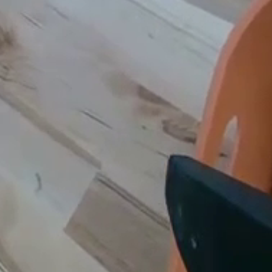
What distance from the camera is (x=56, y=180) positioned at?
0.827 ft

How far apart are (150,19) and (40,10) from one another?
65mm

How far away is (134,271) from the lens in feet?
0.78

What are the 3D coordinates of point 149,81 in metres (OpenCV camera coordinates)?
(0.005, -0.026, 0.231)

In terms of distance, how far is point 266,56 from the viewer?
158 millimetres

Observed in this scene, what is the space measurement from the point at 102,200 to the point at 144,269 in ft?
0.12

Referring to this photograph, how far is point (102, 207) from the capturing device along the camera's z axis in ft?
0.80

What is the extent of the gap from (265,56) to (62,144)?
4.95 inches

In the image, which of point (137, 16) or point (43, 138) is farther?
point (43, 138)

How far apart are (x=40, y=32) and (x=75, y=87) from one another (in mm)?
38

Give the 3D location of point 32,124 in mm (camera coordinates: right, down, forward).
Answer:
(-58, -6, 257)

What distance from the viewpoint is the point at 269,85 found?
0.569ft

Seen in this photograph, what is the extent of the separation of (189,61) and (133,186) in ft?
0.21

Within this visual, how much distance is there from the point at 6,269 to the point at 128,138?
10.9 cm

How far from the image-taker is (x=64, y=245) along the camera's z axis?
0.25m

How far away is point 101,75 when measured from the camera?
0.788ft

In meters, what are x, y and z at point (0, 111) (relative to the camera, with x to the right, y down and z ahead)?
(-0.079, -0.014, 0.266)

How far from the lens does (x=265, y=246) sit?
0.08 meters

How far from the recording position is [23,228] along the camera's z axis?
262 mm
